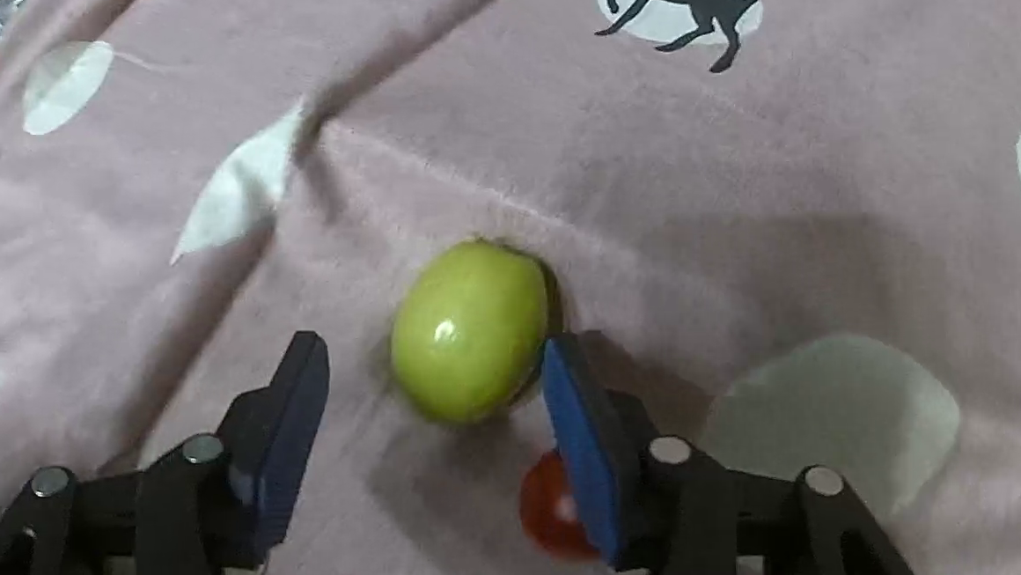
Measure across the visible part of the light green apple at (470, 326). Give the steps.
Real size ≈ 4.3 cm
Endpoints: (438, 419), (498, 246)
Size in pixels = √((498 - 438)² + (419 - 246)²) = 183 px
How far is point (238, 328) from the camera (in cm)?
14.5
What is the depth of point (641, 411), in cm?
9.0
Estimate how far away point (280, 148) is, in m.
0.149
